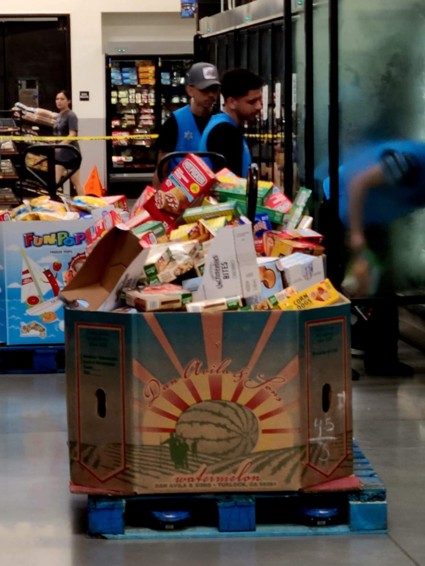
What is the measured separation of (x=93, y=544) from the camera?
21.5 ft

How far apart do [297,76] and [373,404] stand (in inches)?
187

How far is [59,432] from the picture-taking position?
9.24 m

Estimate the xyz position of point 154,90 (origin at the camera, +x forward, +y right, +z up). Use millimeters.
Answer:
(38219, -1145, 3787)

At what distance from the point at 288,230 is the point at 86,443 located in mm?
1858

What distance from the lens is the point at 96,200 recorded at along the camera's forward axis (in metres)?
12.5

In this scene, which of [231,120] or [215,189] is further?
[231,120]

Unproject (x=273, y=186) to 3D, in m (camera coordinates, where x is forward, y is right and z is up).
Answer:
(8.83, 0.28, 0.44)

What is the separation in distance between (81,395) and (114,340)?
0.96 feet

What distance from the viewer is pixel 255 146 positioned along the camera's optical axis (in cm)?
2000

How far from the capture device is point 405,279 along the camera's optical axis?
1206 centimetres

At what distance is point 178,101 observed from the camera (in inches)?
1516

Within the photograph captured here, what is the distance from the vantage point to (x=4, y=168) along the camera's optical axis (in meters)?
26.9

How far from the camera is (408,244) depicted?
12.0m

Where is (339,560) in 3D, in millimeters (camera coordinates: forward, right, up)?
(6223, 406, -890)

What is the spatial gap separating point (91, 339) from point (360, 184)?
5.47 m

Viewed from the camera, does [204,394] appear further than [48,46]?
No

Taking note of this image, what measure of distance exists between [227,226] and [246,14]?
11891 mm

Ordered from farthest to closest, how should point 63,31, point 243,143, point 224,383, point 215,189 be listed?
point 63,31, point 243,143, point 215,189, point 224,383

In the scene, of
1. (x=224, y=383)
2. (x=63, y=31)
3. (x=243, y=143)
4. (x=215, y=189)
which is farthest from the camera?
(x=63, y=31)

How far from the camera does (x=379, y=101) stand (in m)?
11.7

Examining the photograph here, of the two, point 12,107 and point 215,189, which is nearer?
point 215,189

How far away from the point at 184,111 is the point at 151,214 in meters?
3.95
